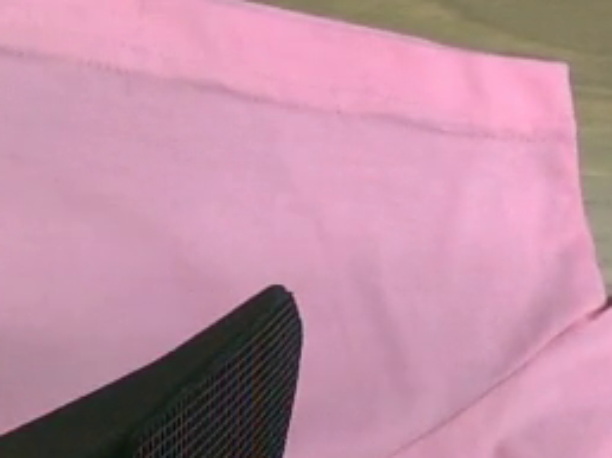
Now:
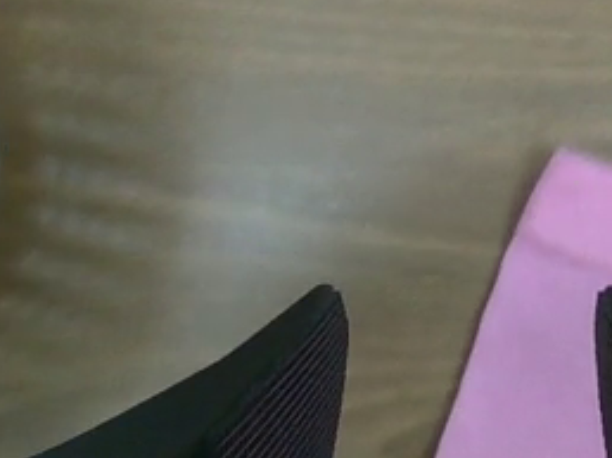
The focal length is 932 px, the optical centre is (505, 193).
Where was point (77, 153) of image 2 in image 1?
out of view
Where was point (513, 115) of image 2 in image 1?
out of view
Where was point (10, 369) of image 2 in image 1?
out of view
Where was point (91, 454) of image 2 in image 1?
on the gripper
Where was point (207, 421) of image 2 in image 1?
on the gripper
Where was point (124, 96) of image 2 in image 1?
out of view
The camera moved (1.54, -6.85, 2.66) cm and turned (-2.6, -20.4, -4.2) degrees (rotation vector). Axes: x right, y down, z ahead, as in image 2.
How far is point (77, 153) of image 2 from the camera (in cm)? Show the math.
Same point in image 1: out of view, so can't triangulate
Depth by eye ≈ 21.7 cm
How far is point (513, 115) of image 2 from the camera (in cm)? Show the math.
Same point in image 1: out of view, so can't triangulate
Depth by eye ≈ 22.8 cm
